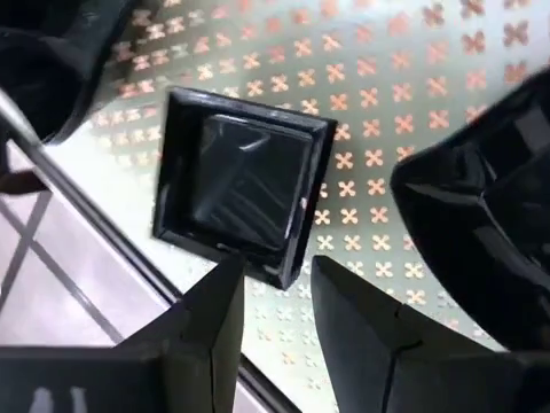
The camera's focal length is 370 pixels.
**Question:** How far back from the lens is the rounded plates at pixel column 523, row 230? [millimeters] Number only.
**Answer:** 107

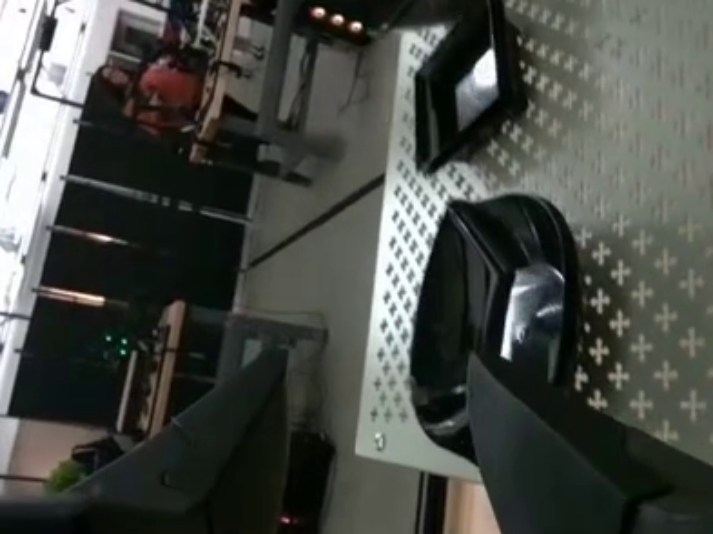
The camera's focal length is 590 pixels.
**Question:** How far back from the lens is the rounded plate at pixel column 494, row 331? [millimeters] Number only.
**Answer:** 198

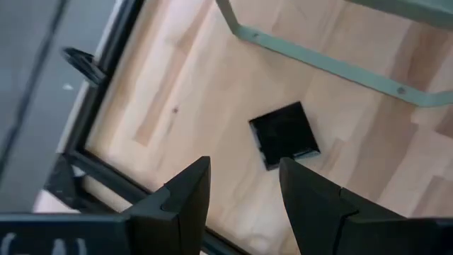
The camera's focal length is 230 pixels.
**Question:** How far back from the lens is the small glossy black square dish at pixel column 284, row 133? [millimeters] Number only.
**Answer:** 262

